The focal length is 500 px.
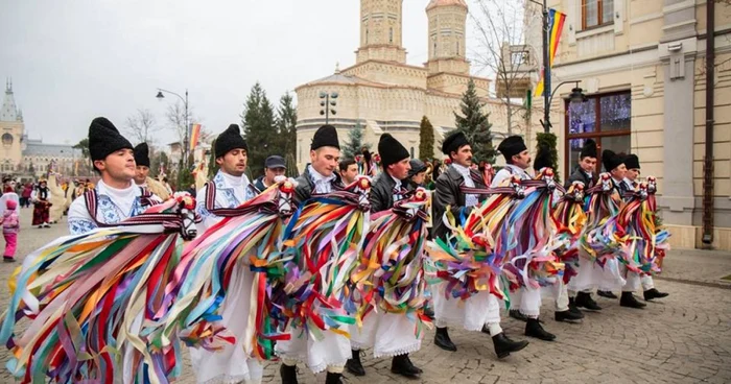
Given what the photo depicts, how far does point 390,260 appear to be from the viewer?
448 cm

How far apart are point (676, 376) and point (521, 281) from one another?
5.23 ft

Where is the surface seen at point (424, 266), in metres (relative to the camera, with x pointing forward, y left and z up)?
(5.29, -0.62, -0.79)

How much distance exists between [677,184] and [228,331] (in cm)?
1323

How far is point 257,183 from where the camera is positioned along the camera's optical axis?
8148 millimetres

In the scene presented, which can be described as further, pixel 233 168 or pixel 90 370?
pixel 233 168

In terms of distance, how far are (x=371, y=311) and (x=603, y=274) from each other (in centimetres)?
400

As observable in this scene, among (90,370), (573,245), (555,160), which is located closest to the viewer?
(90,370)

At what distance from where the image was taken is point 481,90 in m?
68.2

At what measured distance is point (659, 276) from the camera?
9.74 metres

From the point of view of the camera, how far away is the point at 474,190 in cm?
553

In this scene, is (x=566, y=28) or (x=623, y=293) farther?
(x=566, y=28)

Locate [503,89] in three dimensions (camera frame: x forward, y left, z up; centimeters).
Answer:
(2102, -582, 433)

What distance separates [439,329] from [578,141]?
12.0 meters

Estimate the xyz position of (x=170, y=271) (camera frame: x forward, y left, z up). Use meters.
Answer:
(3.27, 1.27, -0.52)

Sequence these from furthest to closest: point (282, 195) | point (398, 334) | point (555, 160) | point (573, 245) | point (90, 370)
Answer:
point (555, 160)
point (573, 245)
point (398, 334)
point (282, 195)
point (90, 370)

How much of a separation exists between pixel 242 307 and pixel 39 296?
53.6 inches

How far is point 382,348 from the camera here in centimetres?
456

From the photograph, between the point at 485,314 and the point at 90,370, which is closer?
the point at 90,370

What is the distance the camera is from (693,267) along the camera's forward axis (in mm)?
10414

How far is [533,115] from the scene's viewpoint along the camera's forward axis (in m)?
19.8

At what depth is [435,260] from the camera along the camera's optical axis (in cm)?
525

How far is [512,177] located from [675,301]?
4.36m
